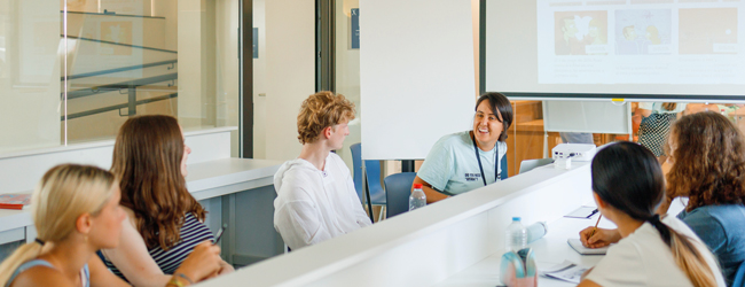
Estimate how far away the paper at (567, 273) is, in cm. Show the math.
Endpoints: (539, 274), (589, 268)
Physical span ≈ 16.9 cm
Span in the image = √((589 − 539)² + (274 − 268)²) = 50 px
Focal length ≈ 600 px
Distance from the camera = focal length × physical span / span in the image = 600 × 16.9 / 50 = 202.8 cm
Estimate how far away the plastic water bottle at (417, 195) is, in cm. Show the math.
Endpoints: (417, 183), (417, 208)
Physical span ≈ 12.9 cm
Span in the image = 208 − 183 = 25 px
Distance from the camera = focal length × physical span / span in the image = 600 × 12.9 / 25 = 309.6 cm
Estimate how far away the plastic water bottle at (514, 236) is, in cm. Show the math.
Endpoints: (516, 216), (516, 252)
Physical span ≈ 13.1 cm
Span in the image = 252 − 216 = 36 px
Distance from the camera = focal length × physical span / span in the image = 600 × 13.1 / 36 = 218.3 cm
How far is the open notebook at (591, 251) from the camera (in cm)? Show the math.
Endpoints: (567, 242), (606, 251)
Physical span ≈ 15.3 cm
Span in the image = √((606 − 567)² + (251 − 242)²) = 40 px
Distance from the camera = focal length × physical span / span in the image = 600 × 15.3 / 40 = 229.5 cm
